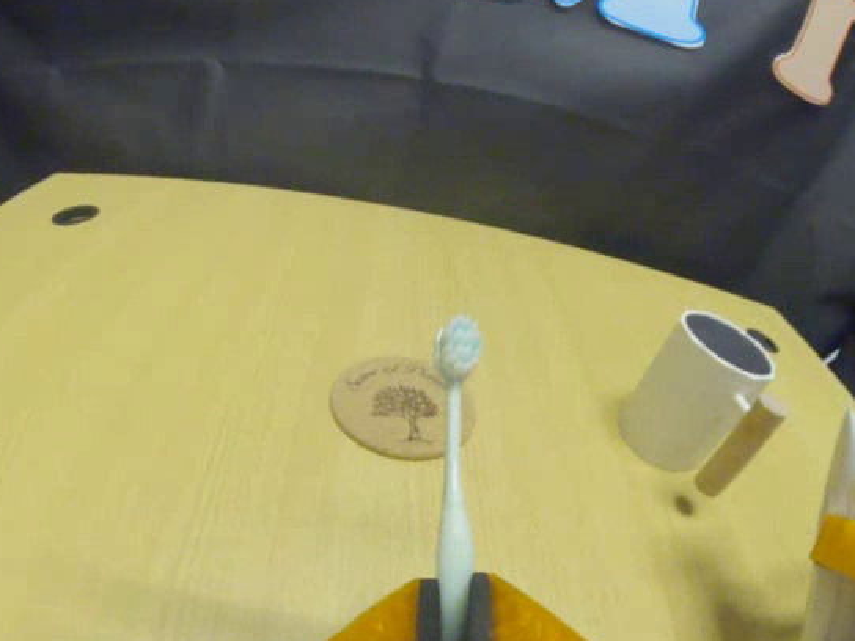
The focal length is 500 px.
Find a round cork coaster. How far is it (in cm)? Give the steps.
Position in the image: (396, 406)
Edge pixels: (332, 407), (444, 407)
Apparent size = 444 - 332 = 112 px
Actual size ≈ 7.8 cm
Distance = focal length × actual size / apparent size = 500 × 7.8 / 112 = 34.8 cm
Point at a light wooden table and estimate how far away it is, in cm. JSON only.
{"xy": [77, 464], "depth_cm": 22.9}
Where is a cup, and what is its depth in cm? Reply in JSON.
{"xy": [690, 388], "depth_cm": 32.5}
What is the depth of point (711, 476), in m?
0.306
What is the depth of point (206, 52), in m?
0.523
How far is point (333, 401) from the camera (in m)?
0.328
